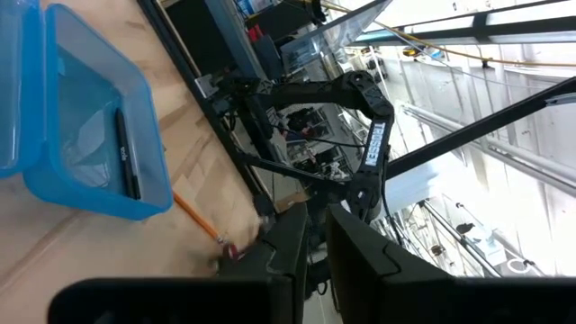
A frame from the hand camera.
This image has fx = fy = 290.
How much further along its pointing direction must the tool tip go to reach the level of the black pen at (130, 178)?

16.0 centimetres.

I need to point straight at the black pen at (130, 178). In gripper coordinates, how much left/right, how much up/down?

Left 16.4 centimetres, then down 5.2 centimetres.

